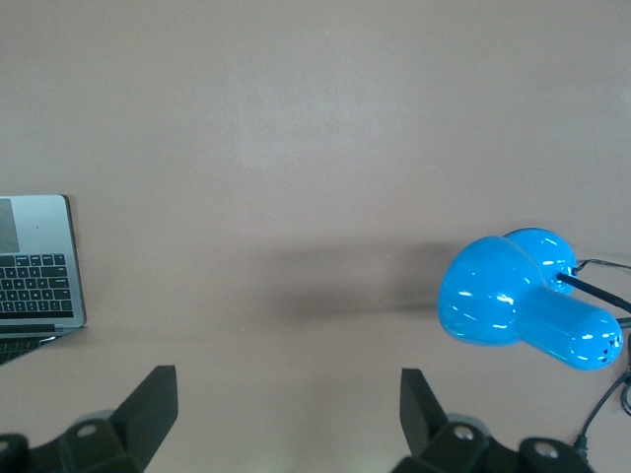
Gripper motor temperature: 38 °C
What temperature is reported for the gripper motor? The reported gripper motor temperature is 38 °C.
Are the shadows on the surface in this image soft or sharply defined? The shadows are soft, with blurred edges.
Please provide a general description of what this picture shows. A plain, pale surface is seen from above with part of an open laptop at the left, a glossy blue lamp with black cables at the right, and two dark gripper fingers at the bottom edge.
Estimate how far from the lens the lamp at (522, 310) is. around 13.1 inches
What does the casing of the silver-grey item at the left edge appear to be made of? It appears to be made of metal.
